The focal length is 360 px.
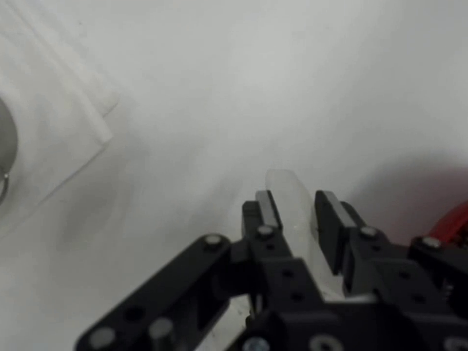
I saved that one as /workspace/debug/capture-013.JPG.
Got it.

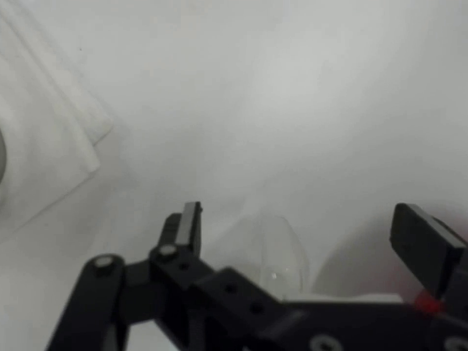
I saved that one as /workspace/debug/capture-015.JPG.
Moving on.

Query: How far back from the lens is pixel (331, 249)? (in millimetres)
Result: I'd estimate 277 millimeters.
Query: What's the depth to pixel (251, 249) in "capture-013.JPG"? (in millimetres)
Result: Around 119 millimeters.
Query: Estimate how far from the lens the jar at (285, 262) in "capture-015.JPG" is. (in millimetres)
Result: 278 millimeters.
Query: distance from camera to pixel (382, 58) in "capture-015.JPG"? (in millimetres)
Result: 258 millimeters or so.
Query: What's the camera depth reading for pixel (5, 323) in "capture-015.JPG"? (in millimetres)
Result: I'd say 283 millimeters.
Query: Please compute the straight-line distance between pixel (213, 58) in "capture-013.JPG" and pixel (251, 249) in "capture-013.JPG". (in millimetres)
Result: 183 millimeters or so.
